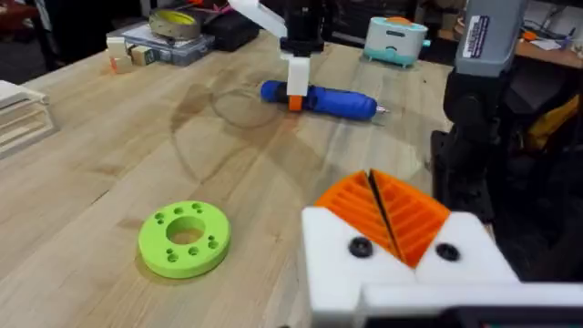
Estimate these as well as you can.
the blue screwdriver at pixel (332, 100) or the surface at (496, 84) nearer to camera That would be the surface at (496, 84).
Checking: how far is the blue screwdriver at pixel (332, 100) from the surface at (246, 281)? Give it in millimetres. It comes to 349mm.
Any idea how far the surface at (353, 87) is from the surface at (300, 162)? Give it in millimetres. It's about 302mm.
The surface at (246, 281) is how far from the camera? Give it in millimetres. That's 315mm.
From this vantage point, how far off is the surface at (483, 66)? Give it in millimetres. 382mm.
Estimate how far the surface at (483, 66) lies from the surface at (182, 171) in the physical scene. Give it in millimetres. roughly 385mm
